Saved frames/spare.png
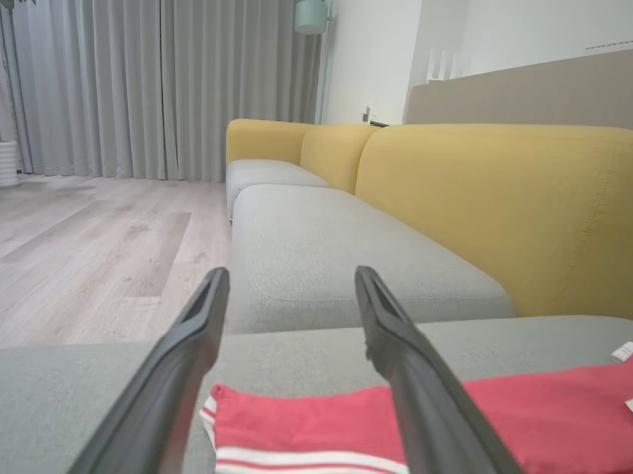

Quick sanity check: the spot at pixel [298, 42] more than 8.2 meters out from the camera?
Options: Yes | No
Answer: No
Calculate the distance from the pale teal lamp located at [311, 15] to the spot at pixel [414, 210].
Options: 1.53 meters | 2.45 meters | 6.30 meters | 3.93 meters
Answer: 2.45 meters
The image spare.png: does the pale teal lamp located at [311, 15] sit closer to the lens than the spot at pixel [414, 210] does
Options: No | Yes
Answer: No
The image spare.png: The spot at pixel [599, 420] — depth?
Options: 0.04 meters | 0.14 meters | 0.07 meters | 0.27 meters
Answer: 0.27 meters
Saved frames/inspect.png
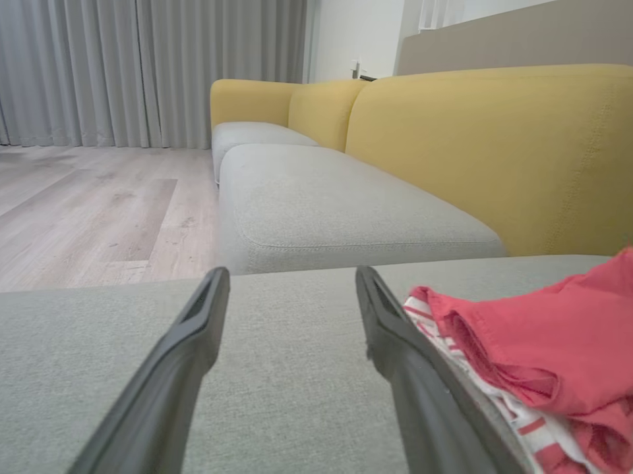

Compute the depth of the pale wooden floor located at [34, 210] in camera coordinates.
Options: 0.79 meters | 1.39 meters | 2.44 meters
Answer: 1.39 meters
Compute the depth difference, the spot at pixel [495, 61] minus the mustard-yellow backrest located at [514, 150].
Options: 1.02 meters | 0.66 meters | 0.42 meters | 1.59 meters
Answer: 0.42 meters
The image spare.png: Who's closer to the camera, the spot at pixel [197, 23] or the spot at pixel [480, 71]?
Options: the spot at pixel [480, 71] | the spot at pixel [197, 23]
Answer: the spot at pixel [480, 71]
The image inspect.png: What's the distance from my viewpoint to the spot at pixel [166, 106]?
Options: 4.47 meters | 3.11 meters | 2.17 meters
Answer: 3.11 meters
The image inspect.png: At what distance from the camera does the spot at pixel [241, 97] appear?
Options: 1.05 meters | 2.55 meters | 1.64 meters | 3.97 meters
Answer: 2.55 meters
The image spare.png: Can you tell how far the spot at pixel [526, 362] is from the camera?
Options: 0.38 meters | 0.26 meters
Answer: 0.38 meters
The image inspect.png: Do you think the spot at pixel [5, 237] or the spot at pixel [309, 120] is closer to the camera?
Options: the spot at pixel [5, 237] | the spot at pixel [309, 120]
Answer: the spot at pixel [5, 237]
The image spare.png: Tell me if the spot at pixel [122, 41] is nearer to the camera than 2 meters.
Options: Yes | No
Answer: No
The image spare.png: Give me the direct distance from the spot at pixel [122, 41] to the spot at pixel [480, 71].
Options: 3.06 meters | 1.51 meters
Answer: 3.06 meters
